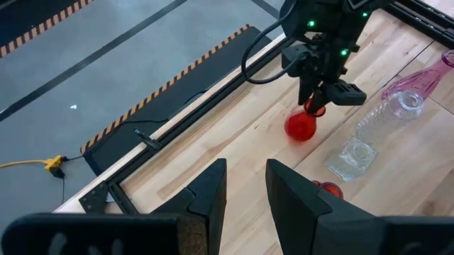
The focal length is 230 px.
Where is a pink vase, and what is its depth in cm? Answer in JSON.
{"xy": [421, 81], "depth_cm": 42.4}
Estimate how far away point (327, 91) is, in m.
0.367
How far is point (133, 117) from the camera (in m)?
1.499
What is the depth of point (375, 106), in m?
0.543
